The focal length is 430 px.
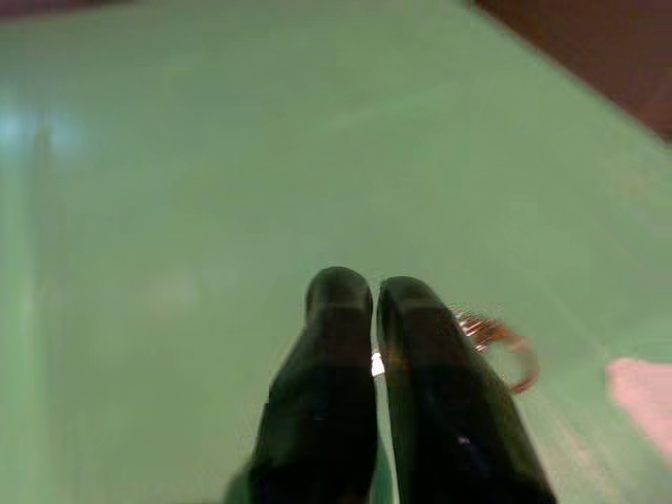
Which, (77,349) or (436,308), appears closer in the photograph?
(436,308)

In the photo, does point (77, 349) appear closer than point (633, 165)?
Yes

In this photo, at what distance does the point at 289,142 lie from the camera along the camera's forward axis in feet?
0.89

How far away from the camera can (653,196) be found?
0.743 ft

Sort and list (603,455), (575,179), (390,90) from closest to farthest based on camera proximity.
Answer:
(603,455)
(575,179)
(390,90)

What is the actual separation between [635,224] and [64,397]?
0.28 meters

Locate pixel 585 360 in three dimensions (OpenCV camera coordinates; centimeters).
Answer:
(10.3, 4.5, 17.8)

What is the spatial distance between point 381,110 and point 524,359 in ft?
0.61

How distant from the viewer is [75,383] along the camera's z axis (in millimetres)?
179

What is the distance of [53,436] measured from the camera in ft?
0.55

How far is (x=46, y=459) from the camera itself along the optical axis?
161mm

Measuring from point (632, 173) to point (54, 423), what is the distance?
30.8cm

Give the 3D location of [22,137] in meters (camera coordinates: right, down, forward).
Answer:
(-0.215, -0.080, 0.285)

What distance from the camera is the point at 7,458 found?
0.532 feet

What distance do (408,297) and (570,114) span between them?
244 millimetres

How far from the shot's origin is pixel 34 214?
240 millimetres

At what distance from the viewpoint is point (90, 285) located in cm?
20.9

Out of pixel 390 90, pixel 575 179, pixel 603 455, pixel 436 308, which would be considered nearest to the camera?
pixel 436 308

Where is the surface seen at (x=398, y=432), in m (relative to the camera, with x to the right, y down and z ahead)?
(0.010, 0.031, 0.073)

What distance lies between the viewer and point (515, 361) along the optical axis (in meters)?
0.18

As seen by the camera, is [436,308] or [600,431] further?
[600,431]

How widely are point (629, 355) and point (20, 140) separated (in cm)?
37.2

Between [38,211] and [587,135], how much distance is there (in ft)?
1.07
